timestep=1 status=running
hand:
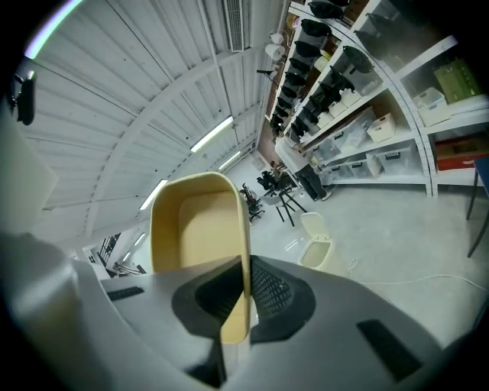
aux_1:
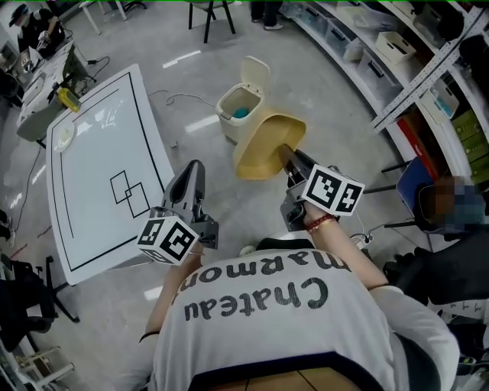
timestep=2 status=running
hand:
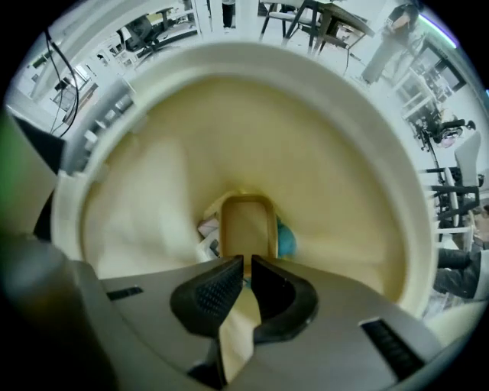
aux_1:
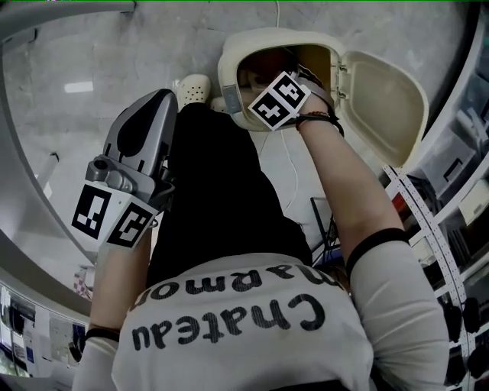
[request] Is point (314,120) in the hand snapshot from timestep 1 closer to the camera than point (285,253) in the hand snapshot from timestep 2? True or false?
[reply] False
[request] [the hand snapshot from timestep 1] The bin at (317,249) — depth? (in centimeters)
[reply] About 79 centimeters
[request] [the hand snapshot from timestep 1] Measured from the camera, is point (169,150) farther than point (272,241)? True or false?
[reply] True
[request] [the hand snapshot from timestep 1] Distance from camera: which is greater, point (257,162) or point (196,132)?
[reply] Point (257,162)
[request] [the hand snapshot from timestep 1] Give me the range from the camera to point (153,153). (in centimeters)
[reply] About 206 centimeters
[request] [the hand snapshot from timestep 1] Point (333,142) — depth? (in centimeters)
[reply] About 120 centimeters
